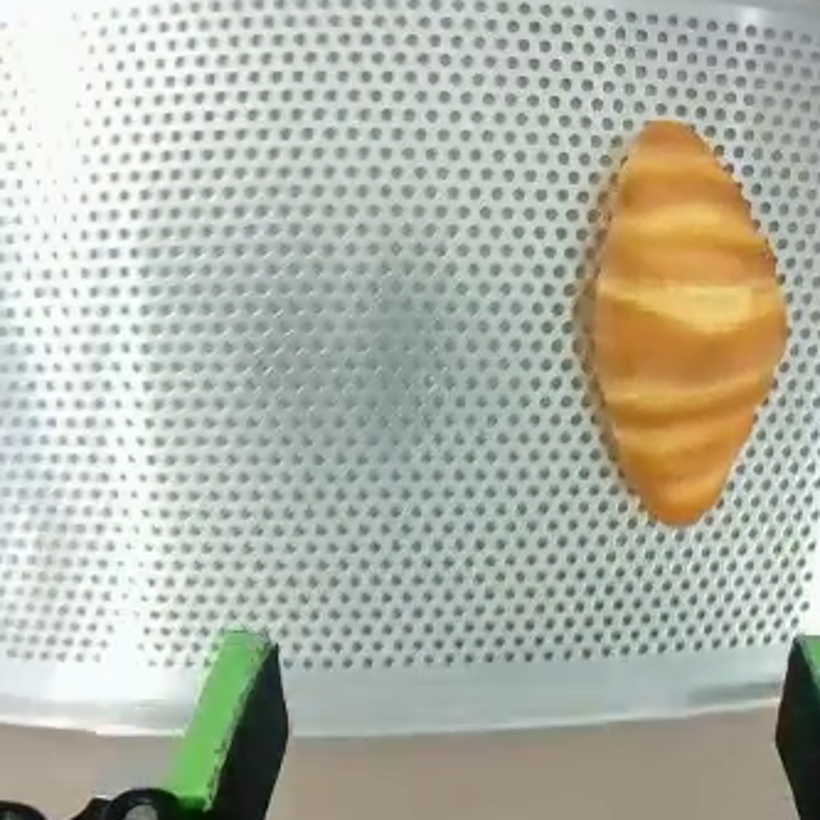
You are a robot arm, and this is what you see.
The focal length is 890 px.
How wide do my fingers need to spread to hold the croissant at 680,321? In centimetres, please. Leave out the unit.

7.2

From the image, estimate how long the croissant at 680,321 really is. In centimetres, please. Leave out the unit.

13.0

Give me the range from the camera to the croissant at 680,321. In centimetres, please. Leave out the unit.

28.9

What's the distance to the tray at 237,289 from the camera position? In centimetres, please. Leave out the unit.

31.4

